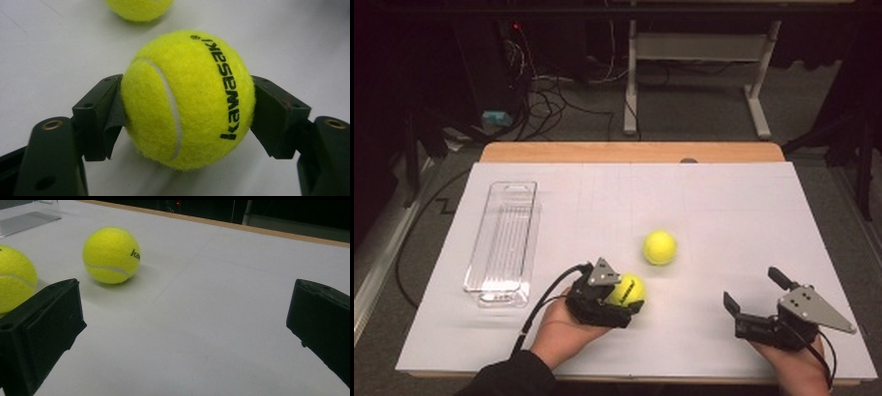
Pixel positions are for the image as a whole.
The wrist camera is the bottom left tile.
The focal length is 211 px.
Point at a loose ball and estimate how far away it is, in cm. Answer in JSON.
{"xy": [109, 253], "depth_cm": 21.6}
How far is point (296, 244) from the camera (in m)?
0.367
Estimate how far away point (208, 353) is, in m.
0.175
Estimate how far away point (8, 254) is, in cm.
18.6
